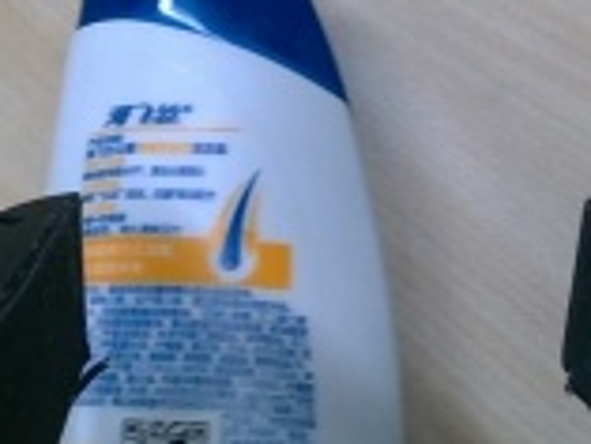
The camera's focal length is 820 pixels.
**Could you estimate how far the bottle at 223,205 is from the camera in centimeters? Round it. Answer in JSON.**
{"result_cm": 13}

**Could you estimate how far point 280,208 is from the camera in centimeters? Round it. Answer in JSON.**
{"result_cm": 13}

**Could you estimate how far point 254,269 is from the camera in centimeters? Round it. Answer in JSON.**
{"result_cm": 12}

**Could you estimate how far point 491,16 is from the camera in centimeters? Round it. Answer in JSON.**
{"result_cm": 17}

